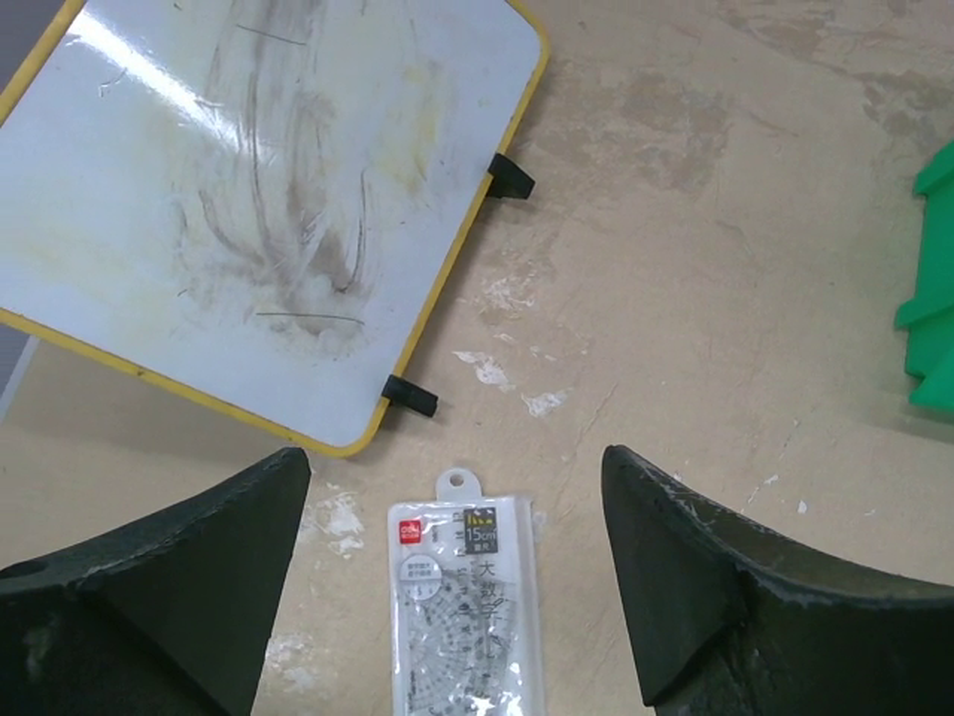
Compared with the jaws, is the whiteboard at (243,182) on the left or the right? The answer is left.
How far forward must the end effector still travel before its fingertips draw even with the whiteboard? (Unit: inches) Estimated 7.0 inches.
